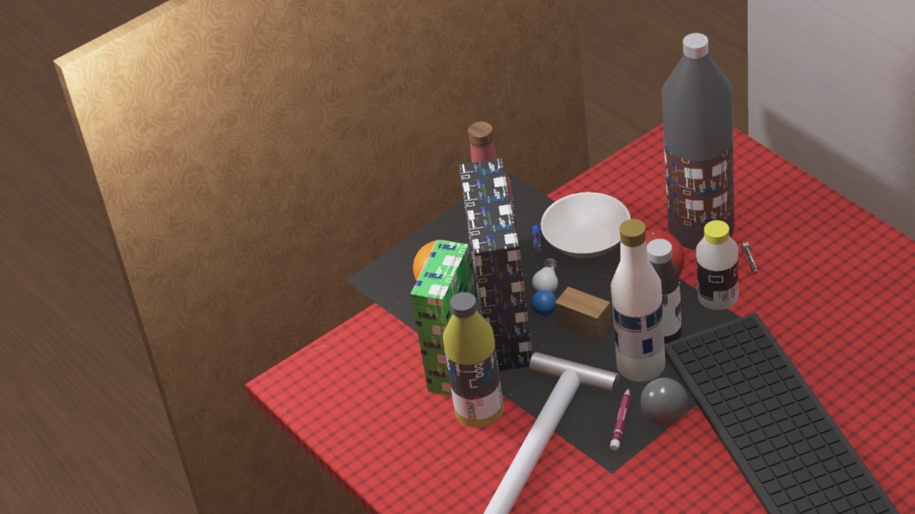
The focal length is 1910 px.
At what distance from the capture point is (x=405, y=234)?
2.899 meters

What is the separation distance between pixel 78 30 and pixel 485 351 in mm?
2513

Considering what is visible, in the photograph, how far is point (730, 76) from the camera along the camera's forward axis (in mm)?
4102

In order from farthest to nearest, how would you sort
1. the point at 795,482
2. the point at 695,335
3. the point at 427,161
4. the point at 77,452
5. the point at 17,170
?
the point at 17,170
the point at 77,452
the point at 427,161
the point at 695,335
the point at 795,482

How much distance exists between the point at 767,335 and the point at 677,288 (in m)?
0.132

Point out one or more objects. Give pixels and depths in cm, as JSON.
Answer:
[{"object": "box", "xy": [436, 308], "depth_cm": 226.4}, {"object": "bulb", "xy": [546, 277], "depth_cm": 245.9}]

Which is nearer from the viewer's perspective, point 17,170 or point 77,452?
point 77,452

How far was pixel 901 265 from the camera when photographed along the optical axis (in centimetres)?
245.1

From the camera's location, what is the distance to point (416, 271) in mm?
2476

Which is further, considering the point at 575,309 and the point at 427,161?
the point at 427,161

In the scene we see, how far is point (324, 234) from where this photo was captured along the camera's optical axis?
9.138 feet

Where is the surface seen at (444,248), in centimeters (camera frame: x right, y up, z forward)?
(-1.6, 1.1, 231.2)

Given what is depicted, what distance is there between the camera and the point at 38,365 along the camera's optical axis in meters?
3.691

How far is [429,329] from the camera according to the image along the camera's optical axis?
229.5 cm

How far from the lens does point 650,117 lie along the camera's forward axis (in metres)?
4.032

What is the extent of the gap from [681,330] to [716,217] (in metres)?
0.169

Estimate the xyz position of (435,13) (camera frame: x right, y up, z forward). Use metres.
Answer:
(-0.031, 0.345, 2.701)

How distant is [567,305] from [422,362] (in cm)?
20.4
